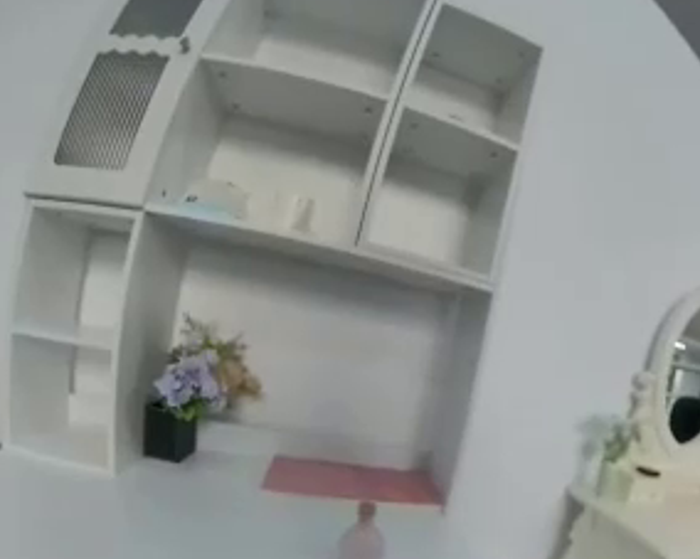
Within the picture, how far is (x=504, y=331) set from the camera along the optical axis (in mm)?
965

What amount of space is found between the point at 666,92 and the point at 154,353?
1.869 m

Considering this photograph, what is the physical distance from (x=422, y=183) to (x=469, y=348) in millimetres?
462

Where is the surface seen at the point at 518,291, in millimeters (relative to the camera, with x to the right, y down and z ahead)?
(464, 18, 980)

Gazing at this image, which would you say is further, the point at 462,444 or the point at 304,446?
the point at 304,446

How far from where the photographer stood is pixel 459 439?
28.23 inches

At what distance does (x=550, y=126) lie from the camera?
104.2 centimetres

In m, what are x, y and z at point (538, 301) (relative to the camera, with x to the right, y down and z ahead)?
(0.530, 0.043, 0.980)

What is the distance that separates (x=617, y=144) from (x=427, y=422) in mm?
1111

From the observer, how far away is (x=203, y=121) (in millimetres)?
876

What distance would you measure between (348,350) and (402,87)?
0.613 meters

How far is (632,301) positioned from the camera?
100.4 centimetres

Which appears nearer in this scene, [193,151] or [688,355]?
[193,151]

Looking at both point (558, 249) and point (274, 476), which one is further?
point (558, 249)

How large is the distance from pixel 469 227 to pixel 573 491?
0.896m

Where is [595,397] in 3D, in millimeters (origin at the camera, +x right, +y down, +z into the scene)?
(770, 349, 962)

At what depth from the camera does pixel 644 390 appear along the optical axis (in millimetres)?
928

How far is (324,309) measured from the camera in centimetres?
97.2

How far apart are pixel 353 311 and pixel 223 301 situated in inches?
12.75

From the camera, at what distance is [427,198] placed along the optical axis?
39.23 inches

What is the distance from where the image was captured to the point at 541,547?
896 mm
